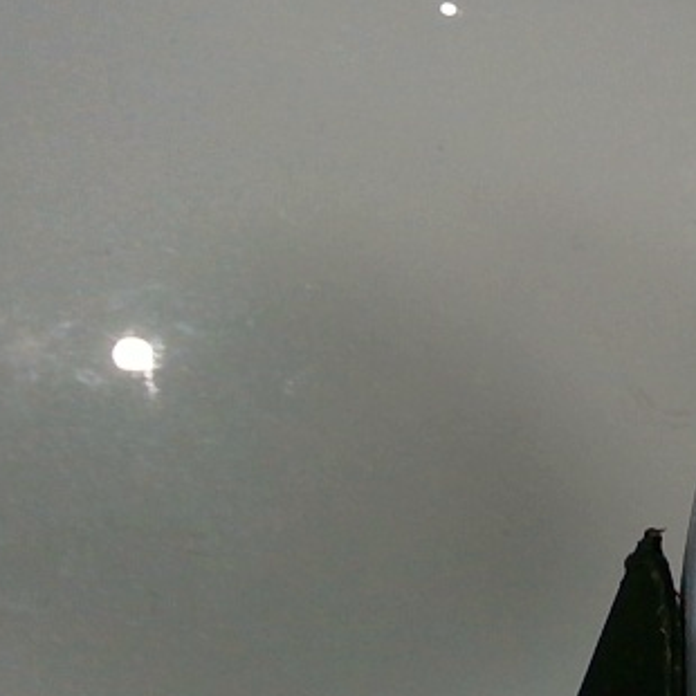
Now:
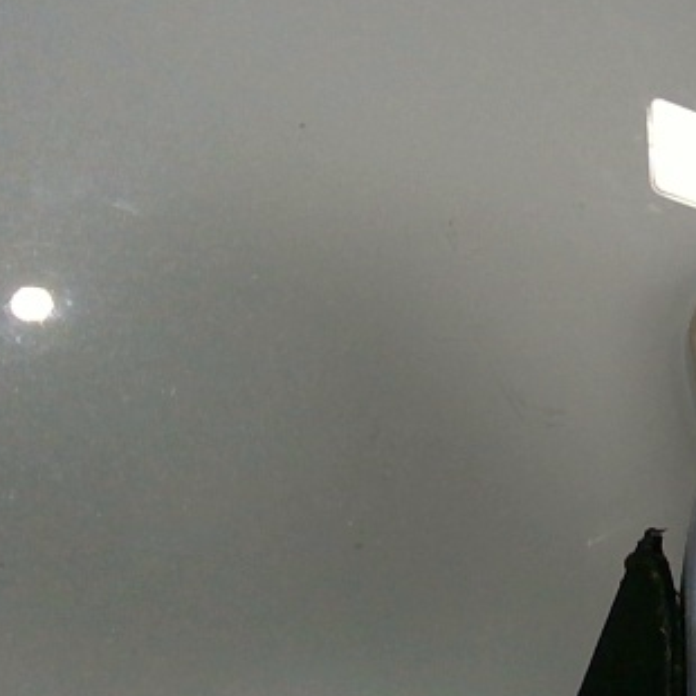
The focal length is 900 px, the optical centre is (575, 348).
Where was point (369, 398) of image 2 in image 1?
[512, 395]
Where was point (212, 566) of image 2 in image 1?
[378, 544]
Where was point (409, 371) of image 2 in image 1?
[547, 371]
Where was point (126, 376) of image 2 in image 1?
[297, 368]
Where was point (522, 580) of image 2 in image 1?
hidden
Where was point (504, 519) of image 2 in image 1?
[640, 512]
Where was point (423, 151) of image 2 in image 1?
[549, 170]
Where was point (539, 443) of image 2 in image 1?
[669, 441]
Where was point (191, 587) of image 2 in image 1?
[361, 562]
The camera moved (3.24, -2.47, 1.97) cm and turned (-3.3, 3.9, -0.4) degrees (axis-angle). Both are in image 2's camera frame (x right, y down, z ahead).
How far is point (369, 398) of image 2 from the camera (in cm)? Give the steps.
Same point in image 1: (512, 395)
Lens distortion: small
Corrected for the turn = (512, 395) rotated by (3.3, -3.9, 0.4) degrees = (450, 343)
Shift in x = 450 - 369 = 81 px
Pixels from centre = 450 - 575 = -125 px
Depth = (focal length * move right - pixels from centre * move ahead) / shift = (900 * 3.24 - (-125) * 1.97) / 81 = (2916 - (-246.25)) / 81 = 3162.25 / 81 = 39.0 cm
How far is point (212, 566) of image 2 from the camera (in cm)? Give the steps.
Same point in image 1: (378, 544)
Lens distortion: small
Corrected for the turn = (378, 544) rotated by (3.3, -3.9, 0.4) degrees = (314, 492)
Shift in x = 314 - 212 = 102 px
Pixels from centre = 314 - 575 = -261 px
Depth = (focal length * move right - pixels from centre * move ahead) / shift = (900 * 3.24 - (-261) * 1.97) / 102 = (2916 - (-514.17)) / 102 = 3430.17 / 102 = 33.6 cm
